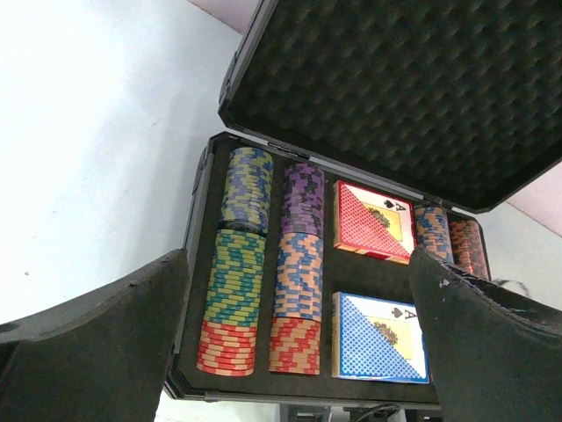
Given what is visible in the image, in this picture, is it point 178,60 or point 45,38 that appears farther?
point 178,60

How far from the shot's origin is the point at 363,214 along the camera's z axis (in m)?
0.350

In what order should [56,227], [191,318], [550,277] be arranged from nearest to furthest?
[191,318], [56,227], [550,277]

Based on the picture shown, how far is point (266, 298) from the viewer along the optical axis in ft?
0.939

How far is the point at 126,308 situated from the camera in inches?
3.90

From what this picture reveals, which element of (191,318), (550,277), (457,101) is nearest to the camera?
(191,318)

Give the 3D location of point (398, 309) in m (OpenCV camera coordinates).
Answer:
(0.103, 0.086, 0.324)

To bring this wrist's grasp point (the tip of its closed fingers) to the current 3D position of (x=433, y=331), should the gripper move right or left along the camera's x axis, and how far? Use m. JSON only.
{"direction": "right", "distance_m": 0.042}

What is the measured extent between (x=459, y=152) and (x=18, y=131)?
1.322 feet

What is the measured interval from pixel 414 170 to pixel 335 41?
0.173 meters

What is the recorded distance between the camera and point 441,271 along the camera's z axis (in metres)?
0.114

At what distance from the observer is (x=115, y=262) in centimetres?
30.1

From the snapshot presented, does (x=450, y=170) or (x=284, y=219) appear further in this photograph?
(x=450, y=170)

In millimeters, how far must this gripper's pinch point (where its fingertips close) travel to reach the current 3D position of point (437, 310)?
56

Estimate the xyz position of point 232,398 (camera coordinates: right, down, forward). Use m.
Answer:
(-0.032, 0.123, 0.248)

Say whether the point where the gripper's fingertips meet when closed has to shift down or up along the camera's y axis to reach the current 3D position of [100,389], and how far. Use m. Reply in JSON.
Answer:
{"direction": "down", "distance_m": 0.021}

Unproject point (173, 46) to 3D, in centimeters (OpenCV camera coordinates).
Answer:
(-11.4, -17.5, 40.6)

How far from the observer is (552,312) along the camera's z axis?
0.267ft

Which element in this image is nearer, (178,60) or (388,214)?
(388,214)

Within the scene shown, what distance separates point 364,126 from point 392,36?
8.7 cm

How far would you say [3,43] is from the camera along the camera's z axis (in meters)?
0.328

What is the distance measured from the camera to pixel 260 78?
1.030 ft

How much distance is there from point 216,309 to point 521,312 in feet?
0.682

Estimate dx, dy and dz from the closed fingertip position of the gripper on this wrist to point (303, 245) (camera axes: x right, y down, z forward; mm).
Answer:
(12, 8, 150)

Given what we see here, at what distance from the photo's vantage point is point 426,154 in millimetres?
386

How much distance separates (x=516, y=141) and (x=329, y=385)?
0.304m

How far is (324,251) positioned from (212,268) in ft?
0.329
